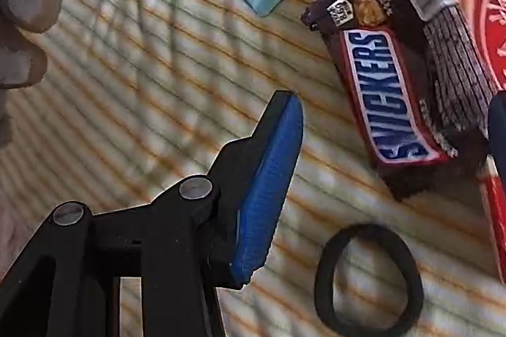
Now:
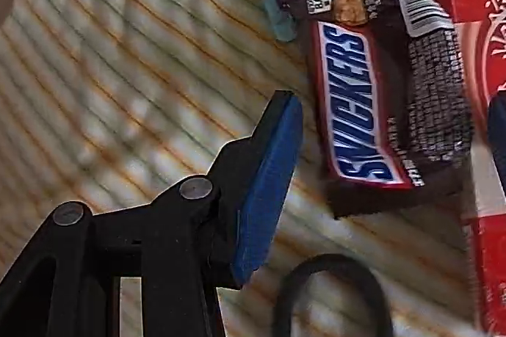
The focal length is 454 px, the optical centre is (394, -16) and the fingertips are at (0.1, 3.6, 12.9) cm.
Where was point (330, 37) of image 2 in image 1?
[355, 42]
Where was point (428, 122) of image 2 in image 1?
[451, 95]
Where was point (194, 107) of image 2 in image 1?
[236, 110]
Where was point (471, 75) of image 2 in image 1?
[473, 43]
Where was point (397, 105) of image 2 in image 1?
[423, 87]
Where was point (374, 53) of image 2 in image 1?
[396, 45]
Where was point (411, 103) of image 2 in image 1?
[434, 81]
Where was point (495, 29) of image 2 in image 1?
out of view
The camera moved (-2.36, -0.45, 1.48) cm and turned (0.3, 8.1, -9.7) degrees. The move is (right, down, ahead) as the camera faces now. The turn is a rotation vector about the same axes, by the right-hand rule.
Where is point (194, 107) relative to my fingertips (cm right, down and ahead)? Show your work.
Match in image 1: (236, 110)
Lens distortion: large, but it has little effect on this depth
With the camera's turn undone = (236, 110) rotated by (-0.3, -8.1, 9.7) degrees = (139, 85)
Disparity in x = 139 - 194 = -55 px
Pixels from centre = 139 - 394 = -255 px
Depth = (focal length * move right - pixels from centre * move ahead) / disparity = (454 * (-2.36) - (-255) * 1.48) / (-55) = (-1071.44 - (-377.4)) / (-55) = -694.04 / (-55) = 12.6 cm
Right of the camera: about -6.2 cm
Down from the camera: about 3.8 cm
Offset = (right, down, depth) - fingertips = (-6.2, 3.8, 12.6) - (0.1, 3.6, 12.9) = (-6.3, 0.2, -0.3) cm
Is that point where the fingertips would close? no
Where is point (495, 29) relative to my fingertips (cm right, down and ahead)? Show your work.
Match in image 1: out of view, so can't triangulate
Depth: about 13.5 cm
Right of the camera = (x - centre x) * depth / focal length = (495 - 394) * 13.5 / 454 = 3.0 cm
Down from the camera = (y - centre y) * depth / focal length = (29 - (-16)) * 13.5 / 454 = 1.3 cm
Offset = (right, down, depth) - fingertips = (3.0, 1.3, 13.5) - (0.1, 3.6, 12.9) = (2.9, -2.3, 0.6) cm
Is that point where the fingertips would close? no
